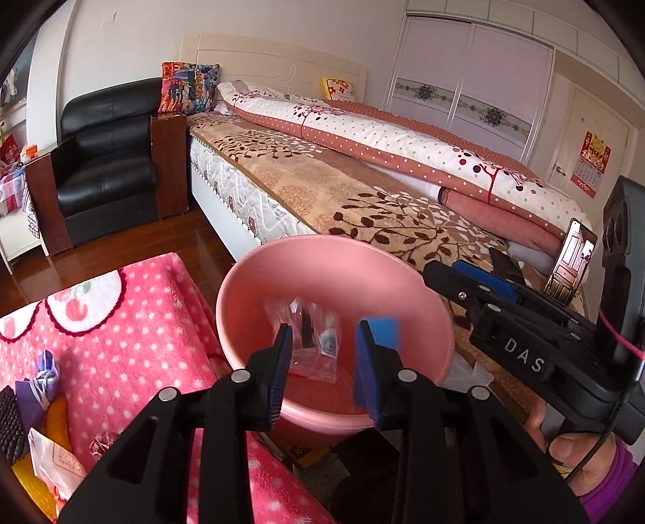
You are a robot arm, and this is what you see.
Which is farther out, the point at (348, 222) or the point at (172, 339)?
the point at (348, 222)
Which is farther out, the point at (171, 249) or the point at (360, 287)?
the point at (171, 249)
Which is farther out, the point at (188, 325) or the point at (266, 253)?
the point at (266, 253)
